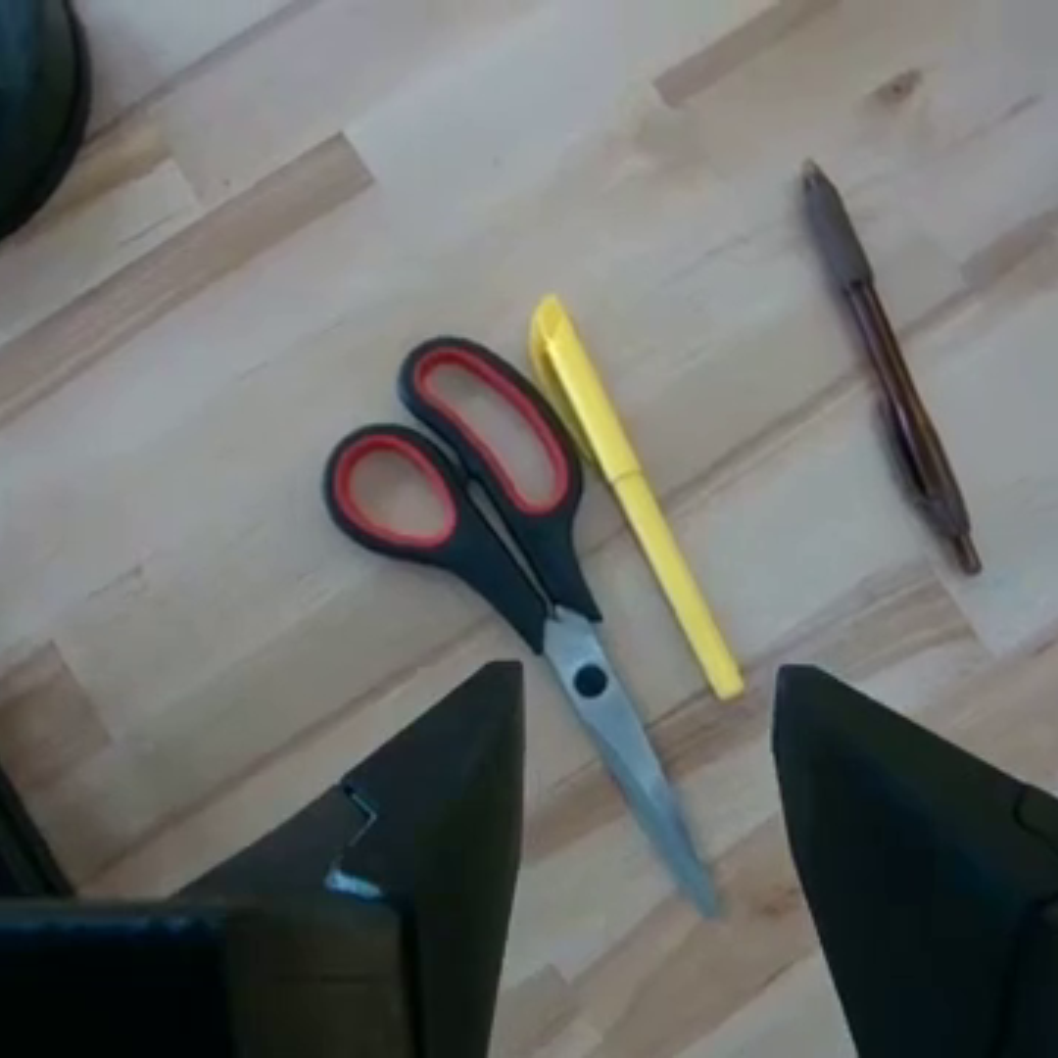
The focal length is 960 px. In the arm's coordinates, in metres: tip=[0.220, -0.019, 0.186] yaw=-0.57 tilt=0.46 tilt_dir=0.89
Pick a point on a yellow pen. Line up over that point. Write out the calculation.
Yellow pen: pixel (636, 504)
Spot straight below the gripper: (565, 666)
Gap right in the image: about 0.022 m
Gap up in the image: about 0.050 m
Image right, in the arm's axes = (cos(yaw), sin(yaw)) = (cos(-0.57), sin(-0.57)) = (0.842, -0.540)
Image up, in the arm's axes = (-sin(yaw), cos(yaw)) = (0.540, 0.842)
Move = gap right * image right + gap up * image up = 0.022 * (0.842, -0.540) + 0.050 * (0.540, 0.842) = (0.046, 0.030) m
New position = tip + move = (0.220, -0.019) + (0.046, 0.030) = (0.266, 0.011) m
Distance to move = sqrt(0.046^2 + 0.030^2) = 0.055 m
Lined up already (within 0.02 m)? 0.055 >= 0.02, so no
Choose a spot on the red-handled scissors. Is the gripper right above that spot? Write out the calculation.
Red-handled scissors: pixel (498, 530)
Spot straight below the gripper: (565, 666)
Gap right in the image: about -0.021 m
Gap up in the image: about 0.041 m
Image right, in the arm's axes = (cos(yaw), sin(yaw)) = (cos(-0.57), sin(-0.57)) = (0.842, -0.540)
Image up, in the arm's axes = (-sin(yaw), cos(yaw)) = (0.540, 0.842)
Move = gap right * image right + gap up * image up = -0.021 * (0.842, -0.540) + 0.041 * (0.540, 0.842) = (0.004, 0.046) m
New position = tip + move = (0.220, -0.019) + (0.004, 0.046) = (0.224, 0.027) m
Distance to move = sqrt(0.004^2 + 0.046^2) = 0.046 m
Lined up (within 0.02 m)? 0.046 >= 0.02, so no
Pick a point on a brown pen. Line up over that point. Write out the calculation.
Brown pen: pixel (891, 374)
Spot straight below the gripper: (565, 666)
Gap right in the image: about 0.103 m
Gap up in the image: about 0.091 m
Image right, in the arm's axes = (cos(yaw), sin(yaw)) = (cos(-0.57), sin(-0.57)) = (0.842, -0.540)
Image up, in the arm's axes = (-sin(yaw), cos(yaw)) = (0.540, 0.842)
Move = gap right * image right + gap up * image up = 0.103 * (0.842, -0.540) + 0.091 * (0.540, 0.842) = (0.136, 0.021) m
New position = tip + move = (0.220, -0.019) + (0.136, 0.021) = (0.356, 0.002) m
Distance to move = sqrt(0.136^2 + 0.021^2) = 0.138 m
Lined up already (within 0.02 m)? 0.138 >= 0.02, so no
